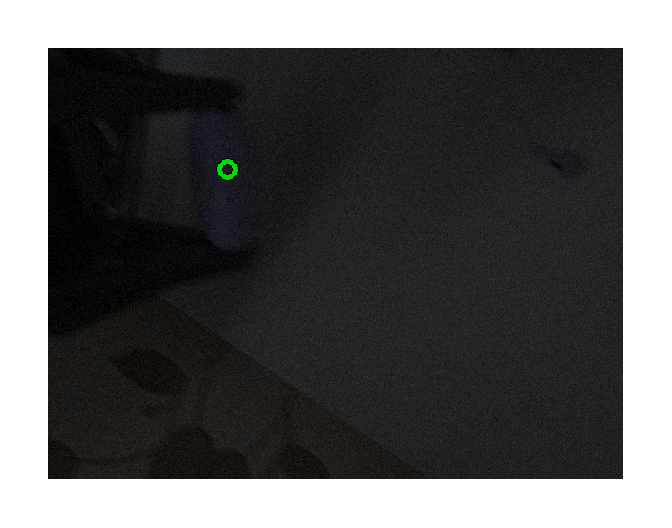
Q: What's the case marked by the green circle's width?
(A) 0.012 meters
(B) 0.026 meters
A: (B)
